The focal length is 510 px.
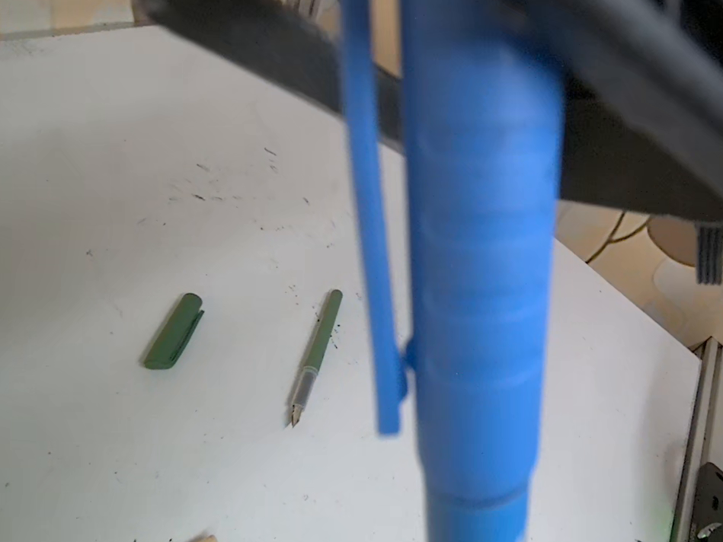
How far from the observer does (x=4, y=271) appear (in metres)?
0.39

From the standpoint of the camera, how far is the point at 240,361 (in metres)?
0.39

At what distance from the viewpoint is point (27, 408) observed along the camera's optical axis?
1.099 feet

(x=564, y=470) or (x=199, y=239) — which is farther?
(x=199, y=239)

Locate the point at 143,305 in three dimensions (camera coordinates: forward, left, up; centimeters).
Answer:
(39.7, 14.4, -2.3)

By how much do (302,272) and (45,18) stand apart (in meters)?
0.35

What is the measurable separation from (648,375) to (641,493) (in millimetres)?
146

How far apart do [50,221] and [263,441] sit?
0.707 feet

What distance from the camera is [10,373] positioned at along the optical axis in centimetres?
34.5

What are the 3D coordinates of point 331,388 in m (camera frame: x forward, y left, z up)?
(0.392, 0.019, -0.082)

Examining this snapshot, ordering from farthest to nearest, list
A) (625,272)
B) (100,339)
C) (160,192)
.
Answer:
(625,272) → (160,192) → (100,339)

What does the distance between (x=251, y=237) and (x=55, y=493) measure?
0.22 metres

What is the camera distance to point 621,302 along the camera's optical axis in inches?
22.64

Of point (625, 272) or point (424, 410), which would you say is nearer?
point (424, 410)

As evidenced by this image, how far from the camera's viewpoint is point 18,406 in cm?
33.4

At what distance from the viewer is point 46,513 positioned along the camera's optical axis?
30.2cm

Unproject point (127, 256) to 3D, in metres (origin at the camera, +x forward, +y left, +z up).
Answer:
(0.419, 0.162, 0.009)

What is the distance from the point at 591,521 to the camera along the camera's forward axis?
14.82 inches

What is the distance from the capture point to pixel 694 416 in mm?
489

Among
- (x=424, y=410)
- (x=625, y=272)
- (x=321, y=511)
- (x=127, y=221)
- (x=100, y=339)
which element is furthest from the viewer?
(x=625, y=272)

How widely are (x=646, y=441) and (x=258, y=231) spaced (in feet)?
1.34

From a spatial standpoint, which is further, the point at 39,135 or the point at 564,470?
the point at 39,135

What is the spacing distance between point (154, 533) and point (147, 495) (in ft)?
0.07
